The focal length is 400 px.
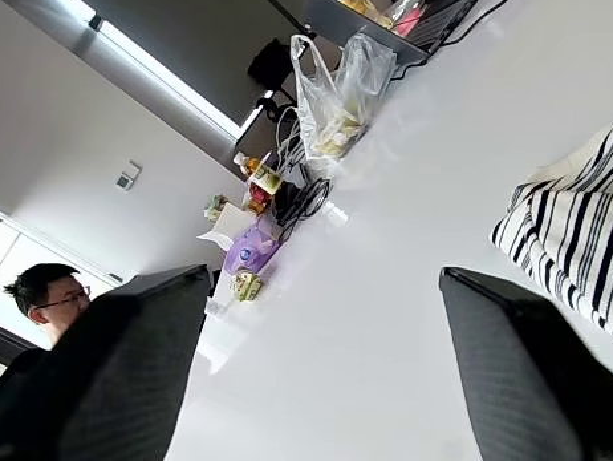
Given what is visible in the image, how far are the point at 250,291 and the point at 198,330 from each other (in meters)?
0.630

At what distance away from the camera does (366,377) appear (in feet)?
0.988

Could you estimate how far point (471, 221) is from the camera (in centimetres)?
31.5

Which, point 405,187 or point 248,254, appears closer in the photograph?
point 405,187

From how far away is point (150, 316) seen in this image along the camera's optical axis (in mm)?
73

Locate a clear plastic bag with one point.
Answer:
[339, 98]

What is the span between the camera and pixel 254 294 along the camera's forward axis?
722mm

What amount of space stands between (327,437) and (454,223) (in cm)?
20.1

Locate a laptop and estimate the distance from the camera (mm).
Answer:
[361,27], 773 mm

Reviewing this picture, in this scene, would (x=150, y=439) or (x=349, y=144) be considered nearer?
(x=150, y=439)

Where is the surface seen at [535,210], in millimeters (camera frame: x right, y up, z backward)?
(127, 11, -216)

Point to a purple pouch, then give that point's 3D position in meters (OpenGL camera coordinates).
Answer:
(255, 245), at (-0.096, -0.029, -0.772)

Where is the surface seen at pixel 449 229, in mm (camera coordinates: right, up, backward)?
(122, 1, -334)

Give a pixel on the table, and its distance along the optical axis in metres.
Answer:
(414, 250), 0.359 metres

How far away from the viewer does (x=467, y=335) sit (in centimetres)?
8.3

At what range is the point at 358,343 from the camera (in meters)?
0.341

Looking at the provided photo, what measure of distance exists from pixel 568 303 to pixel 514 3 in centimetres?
50.7

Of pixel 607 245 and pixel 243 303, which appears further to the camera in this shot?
pixel 243 303

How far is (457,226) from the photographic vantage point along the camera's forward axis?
32.7 cm

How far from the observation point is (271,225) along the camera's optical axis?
2.744 feet

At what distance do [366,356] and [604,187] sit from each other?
20.2cm
